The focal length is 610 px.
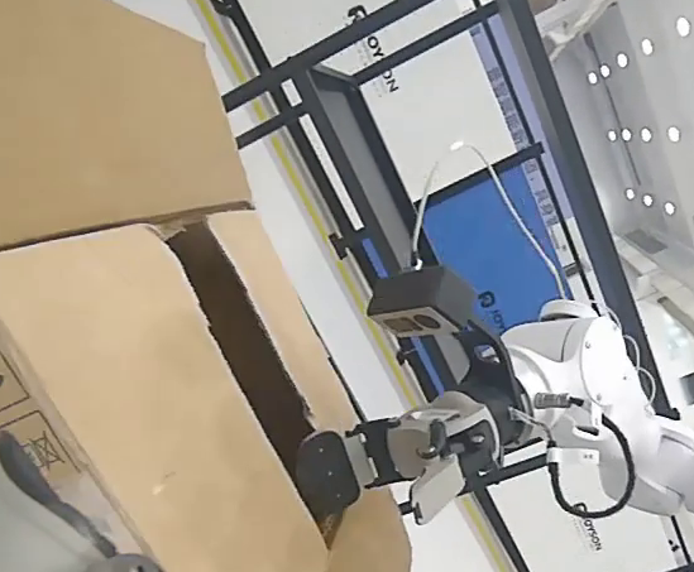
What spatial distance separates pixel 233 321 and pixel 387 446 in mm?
147

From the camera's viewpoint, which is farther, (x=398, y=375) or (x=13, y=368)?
(x=398, y=375)

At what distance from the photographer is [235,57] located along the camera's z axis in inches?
124.02

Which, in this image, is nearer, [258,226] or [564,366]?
[564,366]

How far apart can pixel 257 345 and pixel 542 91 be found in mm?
682

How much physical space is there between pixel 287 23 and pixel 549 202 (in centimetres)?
146.2

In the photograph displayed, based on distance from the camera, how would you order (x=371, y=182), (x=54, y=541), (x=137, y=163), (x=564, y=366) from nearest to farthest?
1. (x=54, y=541)
2. (x=137, y=163)
3. (x=564, y=366)
4. (x=371, y=182)

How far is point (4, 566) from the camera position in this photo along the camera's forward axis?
0.080 metres

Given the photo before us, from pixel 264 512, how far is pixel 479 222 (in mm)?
2920

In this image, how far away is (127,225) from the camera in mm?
355

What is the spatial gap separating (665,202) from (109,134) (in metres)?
6.795

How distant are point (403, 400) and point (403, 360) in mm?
241

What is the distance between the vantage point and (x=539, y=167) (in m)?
3.035

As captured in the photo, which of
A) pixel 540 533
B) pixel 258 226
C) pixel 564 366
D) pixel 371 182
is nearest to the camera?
pixel 564 366

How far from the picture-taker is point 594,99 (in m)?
6.108

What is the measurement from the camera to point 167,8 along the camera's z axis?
108.70 inches

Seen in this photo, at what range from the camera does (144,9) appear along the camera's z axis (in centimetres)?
256.1

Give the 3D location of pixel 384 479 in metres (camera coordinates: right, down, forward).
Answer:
(0.025, 0.140, 0.433)

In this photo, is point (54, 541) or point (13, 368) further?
point (13, 368)

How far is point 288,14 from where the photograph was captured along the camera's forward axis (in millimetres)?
3073

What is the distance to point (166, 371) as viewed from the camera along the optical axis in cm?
32.5

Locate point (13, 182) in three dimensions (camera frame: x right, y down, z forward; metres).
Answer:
(-0.136, -0.041, 0.288)

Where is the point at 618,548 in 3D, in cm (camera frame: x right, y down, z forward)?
(159.4, 153.7, 318.8)
